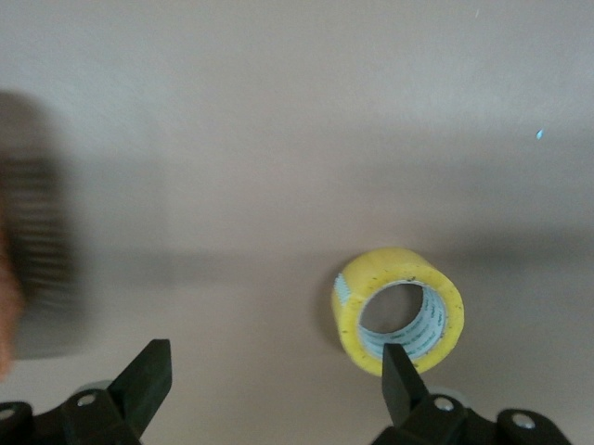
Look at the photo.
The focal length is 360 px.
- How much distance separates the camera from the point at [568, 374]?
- about 37.6 centimeters
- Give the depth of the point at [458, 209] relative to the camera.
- about 33.1 centimeters
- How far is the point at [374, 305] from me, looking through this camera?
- about 35.1 centimeters
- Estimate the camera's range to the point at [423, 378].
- about 37.1 centimeters
